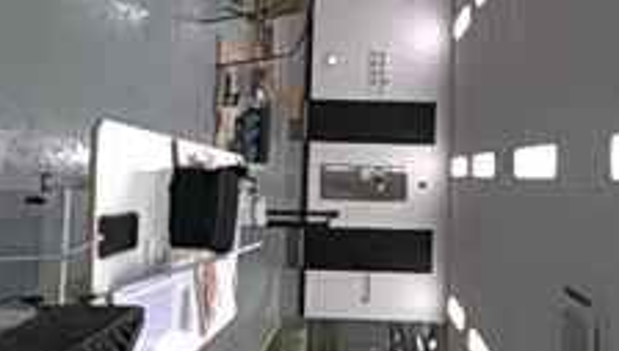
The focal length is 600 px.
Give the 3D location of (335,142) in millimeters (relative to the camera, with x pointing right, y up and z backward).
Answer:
(402, 497, -8837)

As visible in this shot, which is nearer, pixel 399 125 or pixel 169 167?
pixel 169 167

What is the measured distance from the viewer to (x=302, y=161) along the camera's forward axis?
8.84 metres

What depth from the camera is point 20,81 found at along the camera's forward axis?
2.21 meters

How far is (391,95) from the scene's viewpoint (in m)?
8.74

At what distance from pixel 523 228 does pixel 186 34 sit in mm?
3408

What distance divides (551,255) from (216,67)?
3.00 metres

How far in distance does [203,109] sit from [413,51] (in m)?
5.13

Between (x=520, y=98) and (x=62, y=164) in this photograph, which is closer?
(x=62, y=164)

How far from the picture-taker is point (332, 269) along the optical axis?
9072mm

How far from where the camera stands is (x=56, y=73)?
96.98 inches

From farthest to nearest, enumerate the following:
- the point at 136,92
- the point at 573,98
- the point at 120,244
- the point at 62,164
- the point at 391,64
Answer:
the point at 391,64 → the point at 573,98 → the point at 136,92 → the point at 62,164 → the point at 120,244

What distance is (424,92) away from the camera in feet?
28.64

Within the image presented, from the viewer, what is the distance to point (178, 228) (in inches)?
59.58

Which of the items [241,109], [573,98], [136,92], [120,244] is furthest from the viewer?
[241,109]

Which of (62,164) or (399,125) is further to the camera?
(399,125)

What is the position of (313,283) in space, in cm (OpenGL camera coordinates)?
(8.1, -161.3, -910.7)

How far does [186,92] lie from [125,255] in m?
2.84

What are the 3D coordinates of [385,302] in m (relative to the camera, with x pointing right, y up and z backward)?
(1.166, -1.922, -9.100)

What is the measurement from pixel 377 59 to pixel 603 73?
5.24 m

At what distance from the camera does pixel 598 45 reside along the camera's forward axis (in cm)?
374.5

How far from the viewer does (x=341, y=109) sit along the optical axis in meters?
8.80

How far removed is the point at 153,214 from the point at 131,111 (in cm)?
187.3
